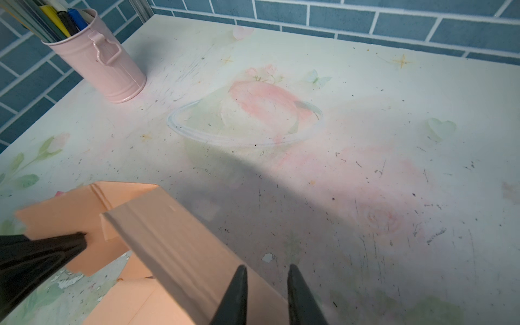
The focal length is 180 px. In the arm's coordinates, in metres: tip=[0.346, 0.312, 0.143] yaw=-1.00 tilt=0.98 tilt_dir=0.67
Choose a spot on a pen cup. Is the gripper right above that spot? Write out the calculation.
Pen cup: at (93, 52)
Where the gripper would land: (280, 276)
Gap right in the picture ≈ -0.300 m
Gap up in the picture ≈ 0.308 m
Picture right, in the arm's axes = (cos(yaw), sin(yaw)) = (cos(-1.00), sin(-1.00)) = (0.540, -0.841)
Picture up, in the arm's axes = (-sin(yaw), cos(yaw)) = (0.841, 0.540)
Move = gap right × picture right + gap up × picture up = -0.300 × (0.540, -0.841) + 0.308 × (0.841, 0.540) = (0.097, 0.419) m
Target = tip + move = (0.346, 0.312) + (0.097, 0.419) = (0.443, 0.731) m
Distance to move = √(0.097² + 0.419²) = 0.430 m
Lined up (within 0.02 m)? 0.430 ≥ 0.02, so no
